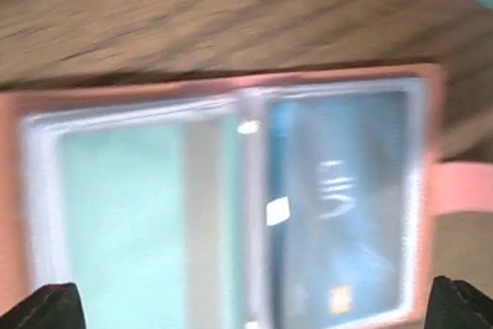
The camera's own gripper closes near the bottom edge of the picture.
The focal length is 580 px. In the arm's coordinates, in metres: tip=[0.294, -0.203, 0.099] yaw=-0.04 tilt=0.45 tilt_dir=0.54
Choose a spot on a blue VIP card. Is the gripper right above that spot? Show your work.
Blue VIP card: pixel (336, 146)
Where the gripper would land: (152, 177)
Error right in the image ≈ 0.065 m
Error up in the image ≈ 0.001 m
Image right, in the arm's axes = (cos(yaw), sin(yaw)) = (cos(-0.04), sin(-0.04)) = (0.999, -0.040)
Image up, in the arm's axes = (-sin(yaw), cos(yaw)) = (0.040, 0.999)
Move = error right × image right + error up × image up = 0.065 × (0.999, -0.040) + 0.001 × (0.040, 0.999) = (0.065, -0.002) m
Goal = tip + move = (0.294, -0.203) + (0.065, -0.002) = (0.359, -0.205) m
Distance to move = √(0.065² + (-0.002)²) = 0.065 m
Lined up (within 0.02 m)? 0.065 ≥ 0.02, so no
